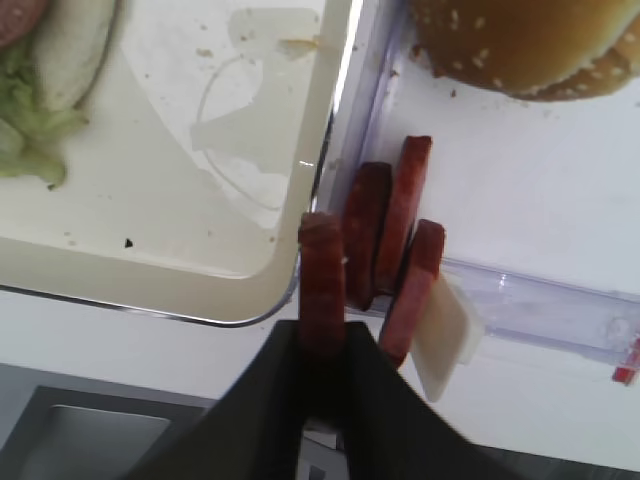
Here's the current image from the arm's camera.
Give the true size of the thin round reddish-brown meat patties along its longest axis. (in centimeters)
3.4 cm
